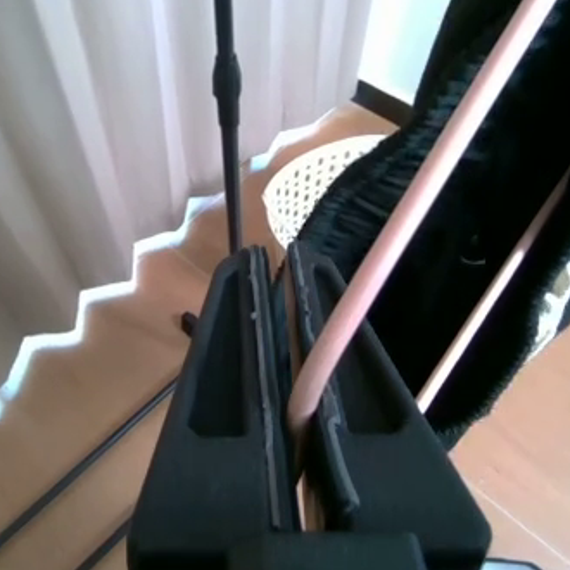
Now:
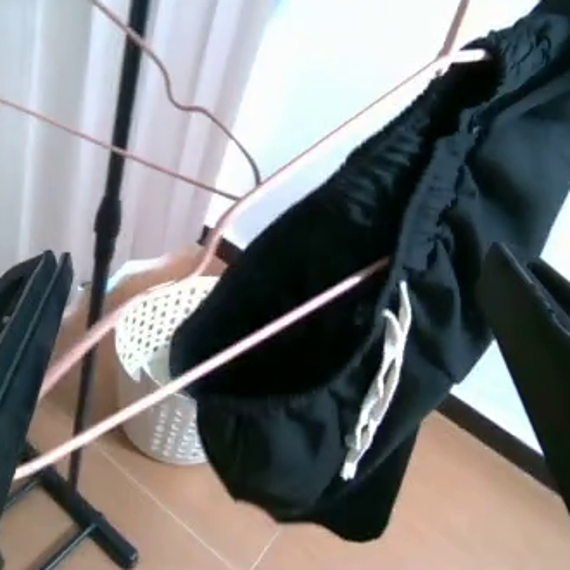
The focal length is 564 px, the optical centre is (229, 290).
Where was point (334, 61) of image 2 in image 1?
out of view
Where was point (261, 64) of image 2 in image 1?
out of view
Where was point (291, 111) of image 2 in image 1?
out of view
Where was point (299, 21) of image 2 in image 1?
out of view
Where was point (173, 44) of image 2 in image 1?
out of view
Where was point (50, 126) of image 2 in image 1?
out of view
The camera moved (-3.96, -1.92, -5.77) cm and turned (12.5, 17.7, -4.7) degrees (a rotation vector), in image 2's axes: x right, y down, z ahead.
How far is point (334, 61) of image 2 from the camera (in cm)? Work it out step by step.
In image 1: out of view, so can't triangulate
Depth by eye ≈ 151.3 cm
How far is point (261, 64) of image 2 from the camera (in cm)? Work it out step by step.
In image 1: out of view, so can't triangulate
Depth by eye ≈ 164.8 cm
